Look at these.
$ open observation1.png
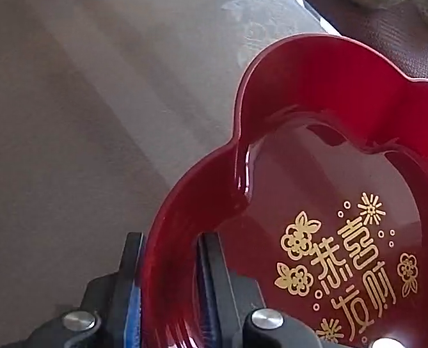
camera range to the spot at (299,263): 14.3 centimetres
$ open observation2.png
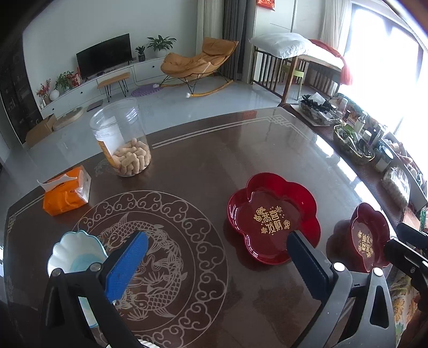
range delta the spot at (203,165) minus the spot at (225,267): 13.4 centimetres
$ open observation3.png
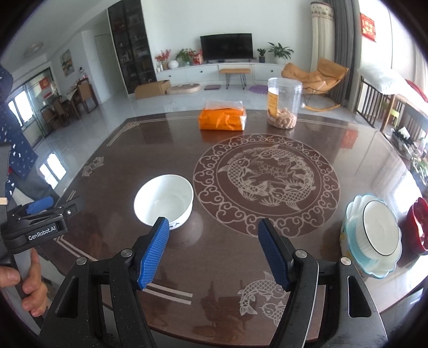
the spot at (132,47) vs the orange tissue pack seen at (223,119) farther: the spot at (132,47)
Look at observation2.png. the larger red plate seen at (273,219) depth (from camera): 29.8 centimetres
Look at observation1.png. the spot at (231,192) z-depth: 12.8 centimetres
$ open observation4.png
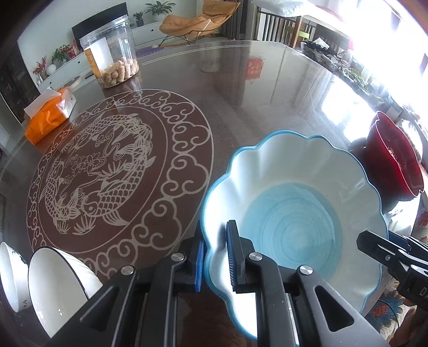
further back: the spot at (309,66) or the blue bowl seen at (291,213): the spot at (309,66)
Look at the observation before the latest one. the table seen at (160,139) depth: 52.4 centimetres
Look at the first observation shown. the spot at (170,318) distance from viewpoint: 11.1 centimetres
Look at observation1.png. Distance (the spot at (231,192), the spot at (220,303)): 4.6 centimetres
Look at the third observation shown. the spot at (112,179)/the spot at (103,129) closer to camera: the spot at (112,179)
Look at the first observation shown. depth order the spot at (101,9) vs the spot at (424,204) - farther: the spot at (101,9)
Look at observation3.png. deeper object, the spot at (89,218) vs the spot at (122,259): the spot at (89,218)
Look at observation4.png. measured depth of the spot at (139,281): 6.4 centimetres
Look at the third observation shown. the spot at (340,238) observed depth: 22.9 centimetres
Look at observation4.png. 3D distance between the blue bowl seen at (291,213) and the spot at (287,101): 19.5 centimetres
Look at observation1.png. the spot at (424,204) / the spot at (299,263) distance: 7.2 centimetres
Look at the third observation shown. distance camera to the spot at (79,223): 31.6 centimetres
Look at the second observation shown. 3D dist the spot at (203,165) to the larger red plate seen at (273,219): 19.8 centimetres
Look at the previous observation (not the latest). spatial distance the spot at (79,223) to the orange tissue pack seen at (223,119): 51.7 centimetres
